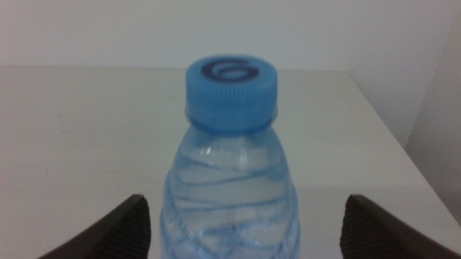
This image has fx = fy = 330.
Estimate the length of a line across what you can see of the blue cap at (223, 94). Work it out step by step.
Actual size ≈ 12.3 cm
Edge pixels: (186, 94), (276, 94)
Apparent size = 276 - 186 = 90 px
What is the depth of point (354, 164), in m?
0.33
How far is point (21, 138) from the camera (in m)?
0.35
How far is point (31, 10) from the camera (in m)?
0.46
